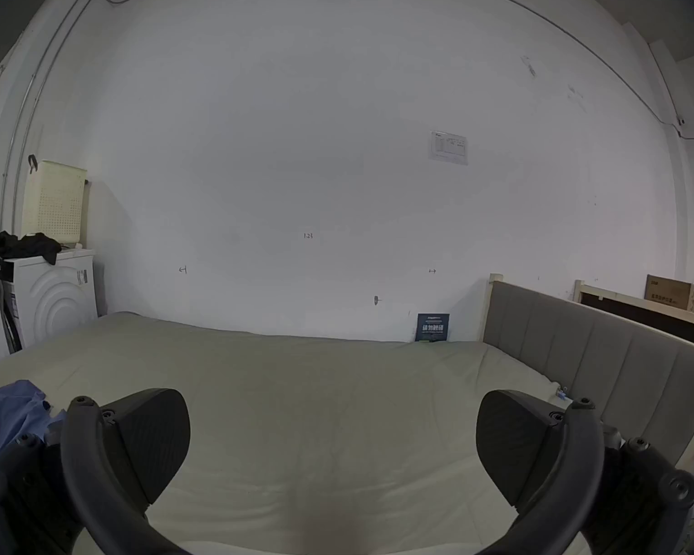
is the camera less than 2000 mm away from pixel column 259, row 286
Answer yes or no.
Yes
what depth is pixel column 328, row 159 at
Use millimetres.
1125 mm.
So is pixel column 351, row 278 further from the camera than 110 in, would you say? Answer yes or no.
No
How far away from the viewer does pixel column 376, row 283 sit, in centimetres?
That's 124.0 cm.
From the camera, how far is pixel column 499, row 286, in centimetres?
Estimated at 100.9 cm.
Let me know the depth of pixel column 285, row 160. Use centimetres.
The camera is 110.0 cm from pixel column 285, row 160.
